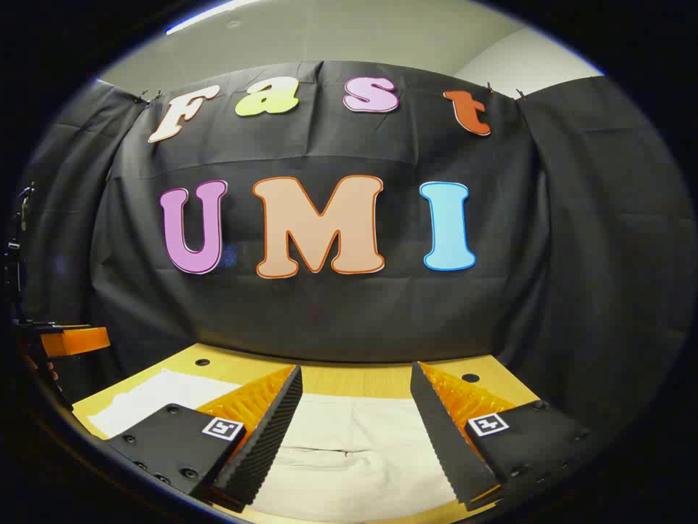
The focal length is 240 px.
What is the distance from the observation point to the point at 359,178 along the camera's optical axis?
1.999ft

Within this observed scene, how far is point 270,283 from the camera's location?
0.62m

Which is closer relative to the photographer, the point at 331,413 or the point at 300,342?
the point at 331,413

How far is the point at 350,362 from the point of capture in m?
0.67

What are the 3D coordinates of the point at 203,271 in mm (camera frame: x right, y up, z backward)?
(-424, -27, -590)

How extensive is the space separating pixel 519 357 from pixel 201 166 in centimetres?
132.9

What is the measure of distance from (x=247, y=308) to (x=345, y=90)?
884 millimetres

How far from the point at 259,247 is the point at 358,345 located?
0.42 metres

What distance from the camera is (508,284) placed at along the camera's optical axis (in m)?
0.63

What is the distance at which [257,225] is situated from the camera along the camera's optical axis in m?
0.60

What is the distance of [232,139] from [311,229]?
0.43 meters

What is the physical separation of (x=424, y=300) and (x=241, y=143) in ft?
2.51

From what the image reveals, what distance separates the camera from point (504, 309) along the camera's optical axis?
62.7cm

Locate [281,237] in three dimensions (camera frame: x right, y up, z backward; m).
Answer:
(-0.179, 0.073, -0.596)

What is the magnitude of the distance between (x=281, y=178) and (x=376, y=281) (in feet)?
1.36

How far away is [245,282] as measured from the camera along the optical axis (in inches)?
24.38

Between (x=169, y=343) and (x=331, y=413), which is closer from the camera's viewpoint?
(x=331, y=413)

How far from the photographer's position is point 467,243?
2.073 ft

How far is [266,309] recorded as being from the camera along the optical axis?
0.64 metres

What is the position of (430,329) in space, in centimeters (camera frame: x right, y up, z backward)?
(24.0, -22.4, -63.3)
